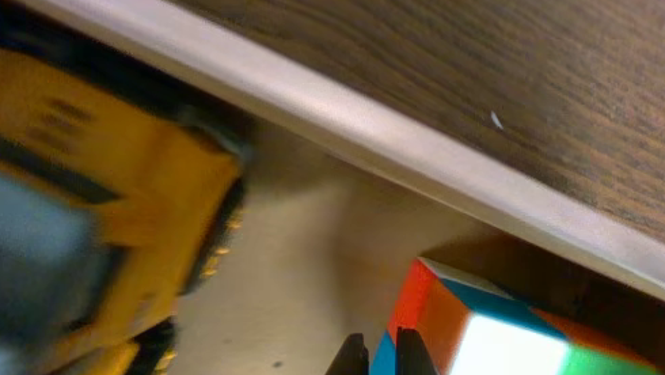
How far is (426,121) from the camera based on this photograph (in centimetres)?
13.5

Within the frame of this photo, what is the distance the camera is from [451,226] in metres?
0.14

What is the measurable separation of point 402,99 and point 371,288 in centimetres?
5.9

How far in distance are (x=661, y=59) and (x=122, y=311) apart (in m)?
0.17

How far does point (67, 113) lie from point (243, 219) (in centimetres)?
5.9

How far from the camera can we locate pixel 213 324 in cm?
13.5

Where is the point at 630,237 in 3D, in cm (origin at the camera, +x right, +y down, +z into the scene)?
(10.2, 1.7, 14.1)

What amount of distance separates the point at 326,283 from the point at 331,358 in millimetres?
25

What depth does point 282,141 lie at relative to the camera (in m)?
0.13

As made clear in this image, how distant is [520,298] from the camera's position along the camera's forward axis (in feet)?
0.44

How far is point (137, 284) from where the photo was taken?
8.7 centimetres

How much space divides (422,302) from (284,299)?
42 mm

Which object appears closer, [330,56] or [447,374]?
[447,374]

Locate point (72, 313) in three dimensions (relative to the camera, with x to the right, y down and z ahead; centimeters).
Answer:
(-4.0, 1.9, 7.1)

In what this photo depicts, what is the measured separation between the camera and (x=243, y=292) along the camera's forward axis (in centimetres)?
13.5

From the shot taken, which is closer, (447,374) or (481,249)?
(447,374)

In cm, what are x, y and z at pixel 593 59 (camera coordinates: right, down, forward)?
(8.5, -4.2, 13.7)

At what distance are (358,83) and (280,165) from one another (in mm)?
34

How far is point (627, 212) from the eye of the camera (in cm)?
14.2

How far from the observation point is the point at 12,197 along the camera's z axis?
0.07 meters
